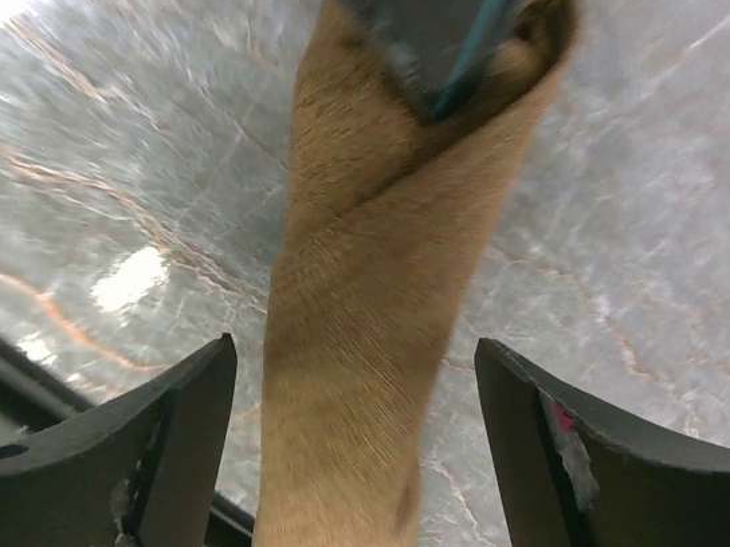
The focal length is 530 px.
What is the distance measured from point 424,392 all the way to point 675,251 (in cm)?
12.1

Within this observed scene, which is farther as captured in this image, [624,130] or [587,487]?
[624,130]

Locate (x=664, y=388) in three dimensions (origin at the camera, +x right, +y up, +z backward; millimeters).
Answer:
(134, -51, -233)

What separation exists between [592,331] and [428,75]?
14.6 centimetres

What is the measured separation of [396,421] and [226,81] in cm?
10.4

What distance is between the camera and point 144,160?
145 mm

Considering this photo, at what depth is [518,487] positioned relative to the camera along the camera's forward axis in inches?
4.41

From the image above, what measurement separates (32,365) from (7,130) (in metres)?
0.076

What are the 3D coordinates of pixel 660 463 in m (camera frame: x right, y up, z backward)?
(0.035, -0.023, -0.062)

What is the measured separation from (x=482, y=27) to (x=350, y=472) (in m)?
0.118

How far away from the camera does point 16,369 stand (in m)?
0.167

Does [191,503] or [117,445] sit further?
[191,503]

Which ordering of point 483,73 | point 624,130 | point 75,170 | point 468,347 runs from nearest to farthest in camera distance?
point 483,73, point 75,170, point 624,130, point 468,347

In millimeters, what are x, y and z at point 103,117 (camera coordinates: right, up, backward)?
(-69, 42, -138)

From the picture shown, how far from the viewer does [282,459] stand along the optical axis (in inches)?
6.12

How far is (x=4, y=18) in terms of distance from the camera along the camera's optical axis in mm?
124

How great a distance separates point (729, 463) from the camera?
62mm

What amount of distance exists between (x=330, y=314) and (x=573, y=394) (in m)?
0.059

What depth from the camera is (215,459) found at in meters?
0.130

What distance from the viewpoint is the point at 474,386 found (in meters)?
0.209

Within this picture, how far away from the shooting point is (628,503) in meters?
0.066

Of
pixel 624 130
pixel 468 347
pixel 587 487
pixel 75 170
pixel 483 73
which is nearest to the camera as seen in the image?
pixel 587 487

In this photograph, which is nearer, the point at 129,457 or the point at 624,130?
the point at 129,457
